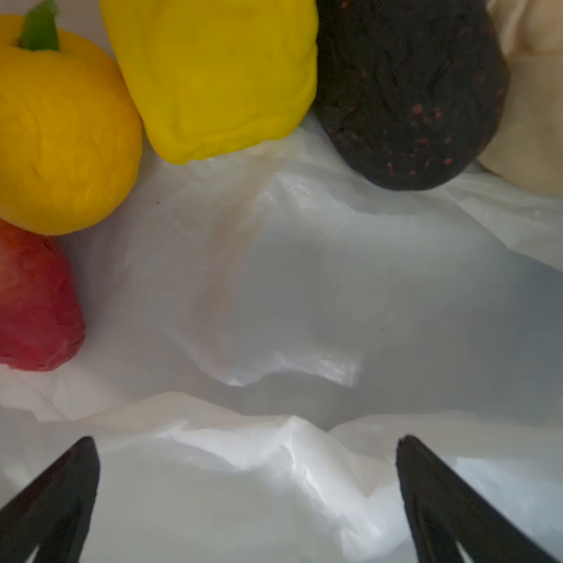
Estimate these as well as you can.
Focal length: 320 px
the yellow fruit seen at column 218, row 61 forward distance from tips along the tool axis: 45 mm
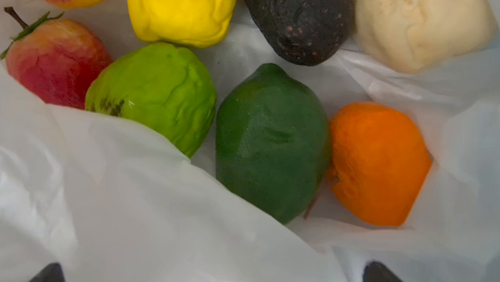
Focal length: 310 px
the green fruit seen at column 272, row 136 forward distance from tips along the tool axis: 74 mm
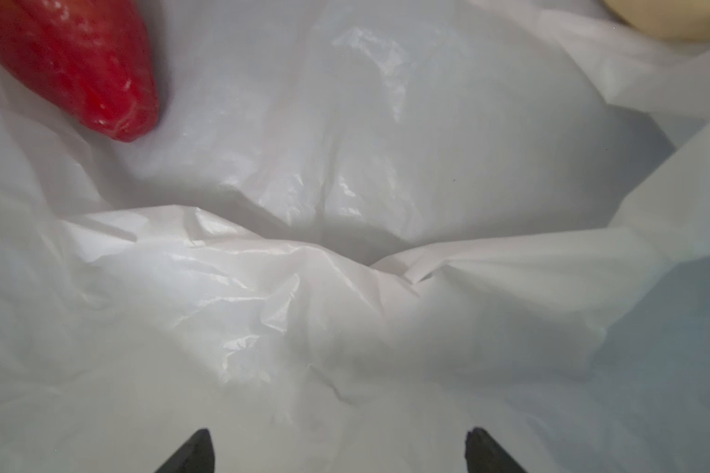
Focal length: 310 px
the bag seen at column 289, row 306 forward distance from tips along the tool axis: 64 mm
